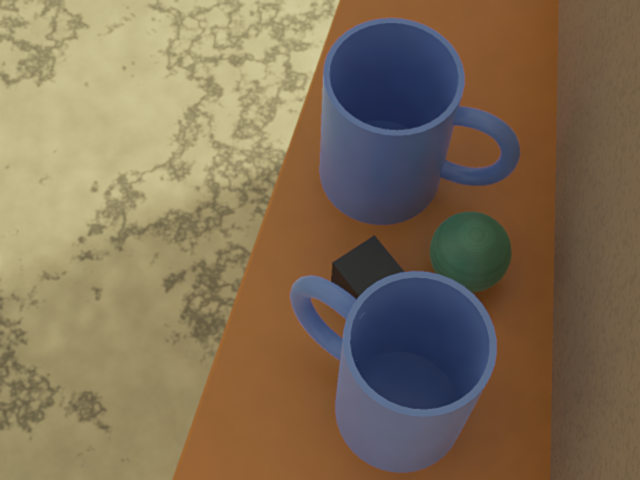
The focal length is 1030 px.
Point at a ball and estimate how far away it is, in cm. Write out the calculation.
Pixel: (471, 250)
Edges: (436, 230), (507, 268)
Size in pixels = √((507 − 436)² + (268 − 230)²) = 81 px
Actual size ≈ 4.1 cm
Depth = focal length × actual size / size in pixels = 1030 × 4.1 / 81 = 52.1 cm
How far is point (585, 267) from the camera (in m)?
0.487
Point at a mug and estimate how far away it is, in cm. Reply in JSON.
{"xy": [404, 362], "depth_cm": 53.2}
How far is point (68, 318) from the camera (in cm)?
144.1
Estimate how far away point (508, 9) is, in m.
0.638
